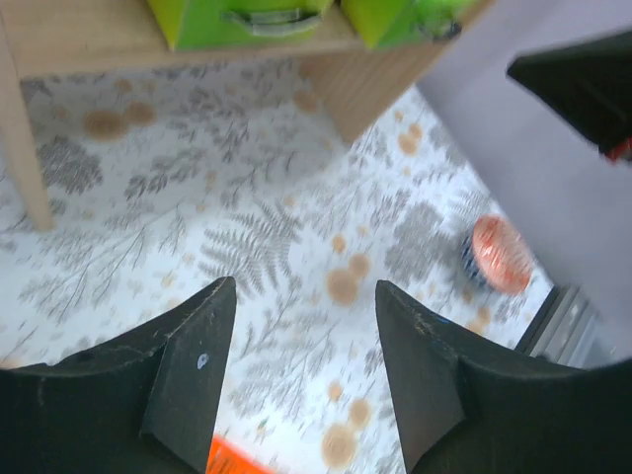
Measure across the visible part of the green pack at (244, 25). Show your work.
Actual size ~ 8.6 cm
Endpoints: (160, 25), (317, 25)
Size in pixels = 317 - 160 = 157 px
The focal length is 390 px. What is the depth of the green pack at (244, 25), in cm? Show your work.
Depth = focal length * actual size / size in pixels = 390 * 8.6 / 157 = 21.4 cm
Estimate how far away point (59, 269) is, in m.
0.337
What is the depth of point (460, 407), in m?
0.066
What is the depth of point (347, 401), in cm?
42.1
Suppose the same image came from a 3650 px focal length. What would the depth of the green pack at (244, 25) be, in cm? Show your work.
Depth = focal length * actual size / size in pixels = 3650 * 8.6 / 157 = 199.9 cm
